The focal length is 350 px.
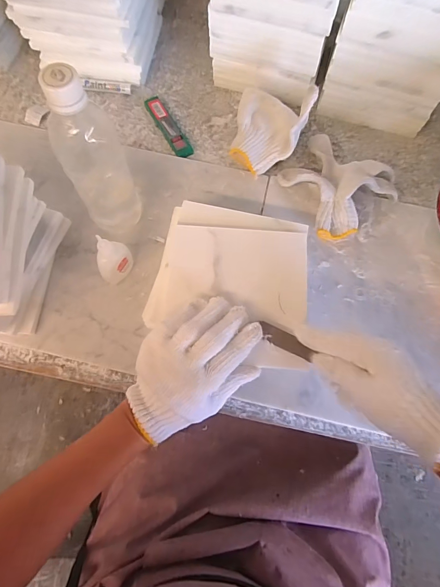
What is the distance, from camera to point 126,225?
1.479 feet

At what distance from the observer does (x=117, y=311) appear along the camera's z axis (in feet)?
1.394

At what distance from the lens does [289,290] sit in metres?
0.376

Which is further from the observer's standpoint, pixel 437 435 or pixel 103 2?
pixel 103 2

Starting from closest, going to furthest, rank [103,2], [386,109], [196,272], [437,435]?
[437,435]
[196,272]
[103,2]
[386,109]

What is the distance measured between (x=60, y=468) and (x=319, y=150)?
0.480 metres

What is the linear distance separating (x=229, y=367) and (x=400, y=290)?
0.259m

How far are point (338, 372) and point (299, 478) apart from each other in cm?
21.9

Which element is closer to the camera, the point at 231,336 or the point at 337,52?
the point at 231,336

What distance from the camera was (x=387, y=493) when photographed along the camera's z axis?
109.4 centimetres

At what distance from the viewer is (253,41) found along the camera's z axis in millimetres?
463

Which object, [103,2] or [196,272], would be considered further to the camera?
[103,2]

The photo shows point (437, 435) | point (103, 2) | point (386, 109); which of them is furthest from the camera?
point (386, 109)

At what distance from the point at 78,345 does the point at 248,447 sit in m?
0.272

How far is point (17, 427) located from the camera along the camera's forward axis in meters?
1.145

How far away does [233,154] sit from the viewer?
47.5cm

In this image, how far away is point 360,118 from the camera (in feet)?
1.700

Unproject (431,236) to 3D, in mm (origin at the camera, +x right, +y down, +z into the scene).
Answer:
(282, -75, 462)

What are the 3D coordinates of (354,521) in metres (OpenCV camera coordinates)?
(0.167, 0.282, 0.432)

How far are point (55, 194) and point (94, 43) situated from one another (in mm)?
219

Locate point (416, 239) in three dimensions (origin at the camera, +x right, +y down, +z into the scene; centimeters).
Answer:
(26.2, -7.2, 46.2)

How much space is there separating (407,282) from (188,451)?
366mm

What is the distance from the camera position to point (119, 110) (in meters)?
0.528
